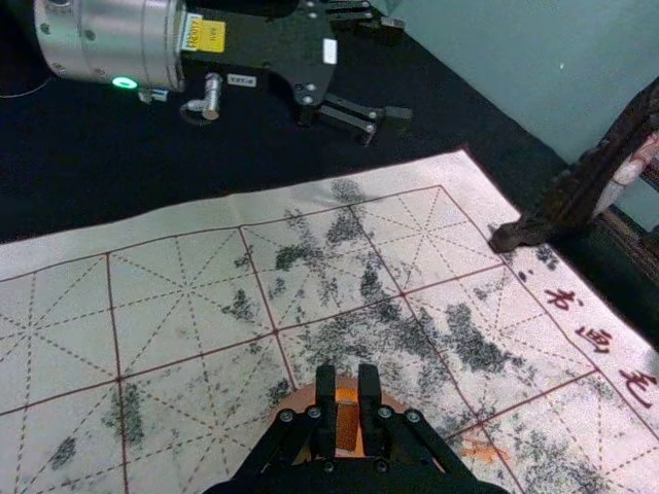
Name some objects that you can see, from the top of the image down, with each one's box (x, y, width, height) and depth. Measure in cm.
dark brown carved stand: [490, 78, 169, 175], 31.0 cm
white calligraphy practice cloth: [0, 151, 659, 343], 25.5 cm

